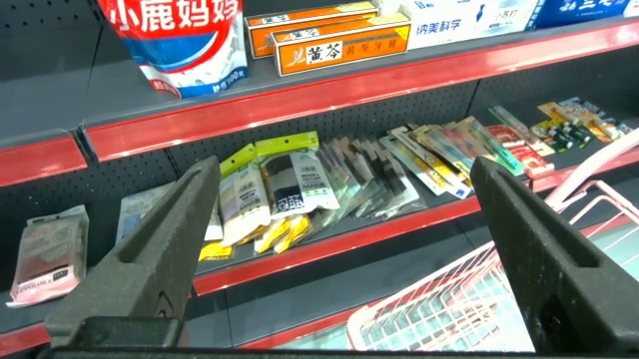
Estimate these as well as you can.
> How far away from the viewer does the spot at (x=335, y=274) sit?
Depth: 104 cm.
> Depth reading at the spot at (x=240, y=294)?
It's roughly 101 cm from the lens.
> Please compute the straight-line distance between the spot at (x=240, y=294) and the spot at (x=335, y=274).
Around 30 cm, point to point.
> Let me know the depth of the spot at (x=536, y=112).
Its depth is about 101 cm.
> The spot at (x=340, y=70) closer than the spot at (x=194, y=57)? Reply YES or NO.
NO.
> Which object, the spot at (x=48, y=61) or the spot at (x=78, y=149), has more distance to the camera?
Probably the spot at (x=48, y=61).
